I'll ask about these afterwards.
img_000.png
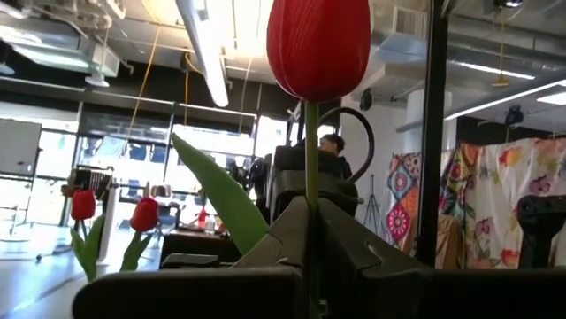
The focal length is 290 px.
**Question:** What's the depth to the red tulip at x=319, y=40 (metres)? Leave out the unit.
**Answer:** 0.09

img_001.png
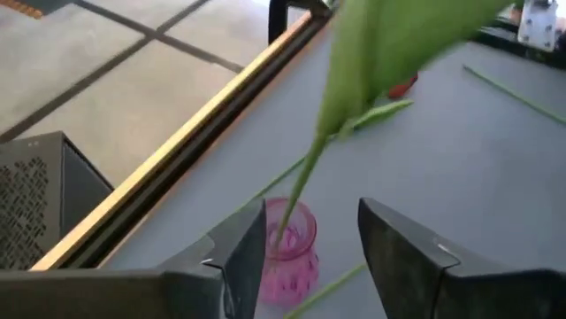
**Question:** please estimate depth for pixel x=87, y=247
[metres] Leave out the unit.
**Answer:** 0.24

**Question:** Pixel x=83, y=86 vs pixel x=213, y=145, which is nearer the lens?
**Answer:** pixel x=213, y=145

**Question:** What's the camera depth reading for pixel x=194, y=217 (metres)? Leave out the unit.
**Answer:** 0.28

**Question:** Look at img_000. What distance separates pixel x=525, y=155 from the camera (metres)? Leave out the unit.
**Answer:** 2.08

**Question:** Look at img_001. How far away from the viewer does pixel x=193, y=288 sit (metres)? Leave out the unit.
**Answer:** 0.05

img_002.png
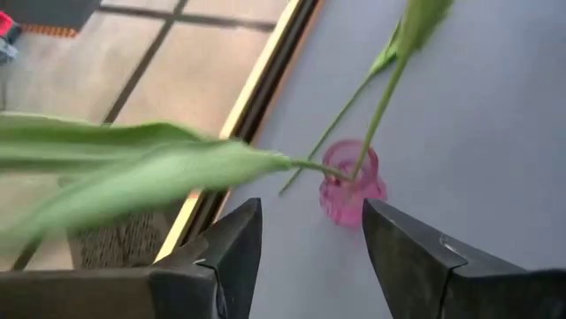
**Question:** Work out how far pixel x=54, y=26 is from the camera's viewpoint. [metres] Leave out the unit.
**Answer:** 2.18

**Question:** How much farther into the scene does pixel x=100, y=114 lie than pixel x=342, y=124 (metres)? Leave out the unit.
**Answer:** 1.35

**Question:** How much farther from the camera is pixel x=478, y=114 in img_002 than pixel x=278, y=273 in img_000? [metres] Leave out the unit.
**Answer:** 0.27

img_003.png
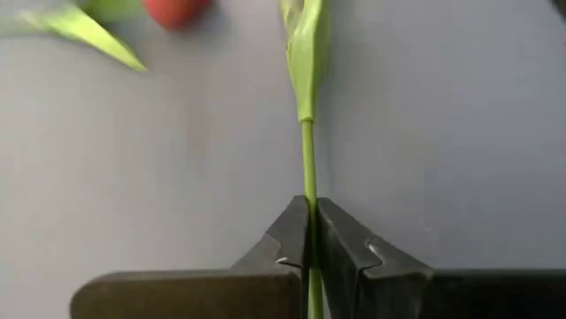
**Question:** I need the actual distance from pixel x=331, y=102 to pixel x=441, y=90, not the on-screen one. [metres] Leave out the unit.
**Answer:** 0.05

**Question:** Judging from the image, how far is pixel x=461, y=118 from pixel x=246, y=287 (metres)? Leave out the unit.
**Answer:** 0.14

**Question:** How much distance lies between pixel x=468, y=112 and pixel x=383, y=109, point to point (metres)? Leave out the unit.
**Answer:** 0.04

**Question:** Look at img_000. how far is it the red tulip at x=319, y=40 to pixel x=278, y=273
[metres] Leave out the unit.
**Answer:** 0.07

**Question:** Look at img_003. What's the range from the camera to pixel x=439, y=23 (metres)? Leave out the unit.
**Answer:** 0.15

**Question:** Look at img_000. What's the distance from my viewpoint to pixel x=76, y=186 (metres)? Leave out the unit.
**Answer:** 3.55

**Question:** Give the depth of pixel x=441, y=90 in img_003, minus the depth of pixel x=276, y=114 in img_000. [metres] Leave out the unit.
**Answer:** -4.68

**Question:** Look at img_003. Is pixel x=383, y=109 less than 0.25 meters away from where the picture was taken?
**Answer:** yes

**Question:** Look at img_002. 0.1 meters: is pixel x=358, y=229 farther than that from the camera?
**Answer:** yes

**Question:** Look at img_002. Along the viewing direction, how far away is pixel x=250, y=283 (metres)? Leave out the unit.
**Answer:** 0.09

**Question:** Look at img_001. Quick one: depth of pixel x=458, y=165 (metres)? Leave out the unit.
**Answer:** 0.33

